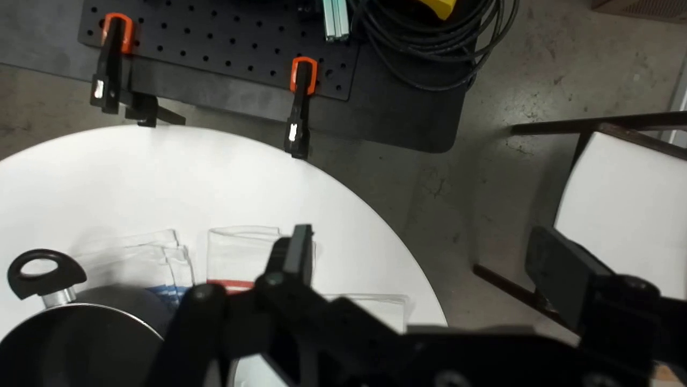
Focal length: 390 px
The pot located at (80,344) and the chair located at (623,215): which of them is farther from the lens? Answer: That's the chair.
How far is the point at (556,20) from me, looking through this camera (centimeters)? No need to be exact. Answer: The point at (556,20) sits about 145cm away.
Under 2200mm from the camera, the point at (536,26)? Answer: yes
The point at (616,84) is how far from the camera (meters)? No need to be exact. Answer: Maybe 1.49m.
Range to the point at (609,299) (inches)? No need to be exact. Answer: 4in.
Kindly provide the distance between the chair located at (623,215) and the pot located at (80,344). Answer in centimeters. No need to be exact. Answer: Looks like 113cm.
